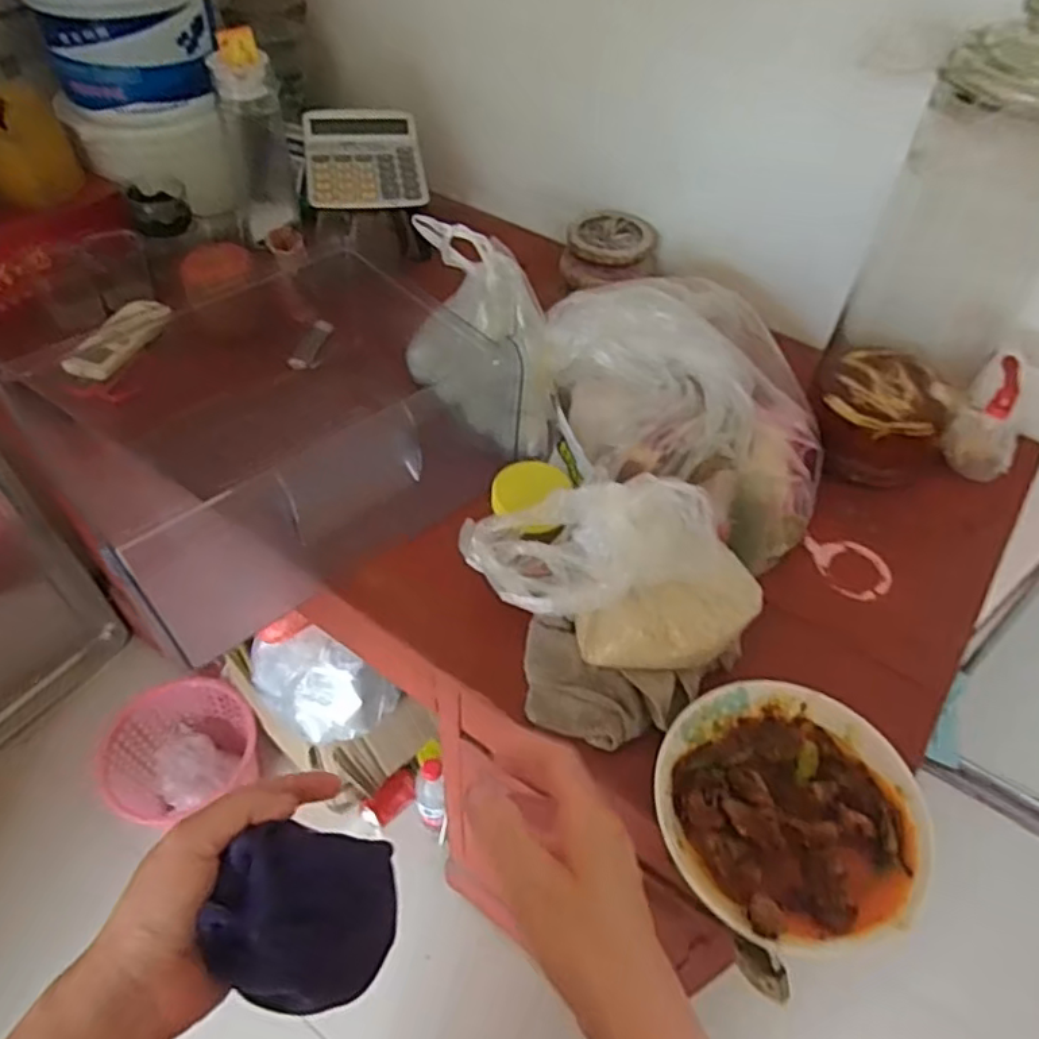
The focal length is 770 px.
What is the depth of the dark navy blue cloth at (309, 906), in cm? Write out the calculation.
Opposite edges: (197, 919), (397, 919)
Physical span ≈ 9.6 cm
Span in the image = 397 - 197 = 200 px
Distance = focal length * physical span / span in the image = 770 * 9.6 / 200 = 37.0 cm
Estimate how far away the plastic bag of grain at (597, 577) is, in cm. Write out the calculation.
Opposite edges: (471, 568), (748, 570)
Physical span ≈ 21.7 cm
Span in the image = sqrt((748 - 471)^2 + (570 - 568)^2) = 277 px
Distance = focal length * physical span / span in the image = 770 * 21.7 / 277 = 60.3 cm
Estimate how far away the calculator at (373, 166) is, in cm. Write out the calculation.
Opposite edges: (304, 161), (422, 161)
Physical span ≈ 16.1 cm
Span in the image = 422 - 304 = 118 px
Distance = focal length * physical span / span in the image = 770 * 16.1 / 118 = 105.1 cm
